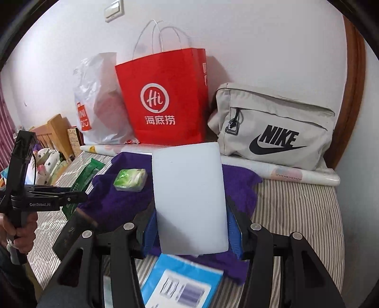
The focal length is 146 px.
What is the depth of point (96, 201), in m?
0.283
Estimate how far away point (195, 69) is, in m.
0.283
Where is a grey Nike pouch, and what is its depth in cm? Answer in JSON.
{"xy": [275, 128], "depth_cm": 27.9}
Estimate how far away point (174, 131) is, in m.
0.398
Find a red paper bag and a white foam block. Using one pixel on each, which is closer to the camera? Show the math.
Red paper bag: at (163, 99), depth: about 34.0 cm
White foam block: at (189, 199), depth: about 10.1 cm
Depths: 10.1 < 34.0
Closer: white foam block
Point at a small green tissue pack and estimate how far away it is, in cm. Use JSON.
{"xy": [130, 179], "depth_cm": 31.6}
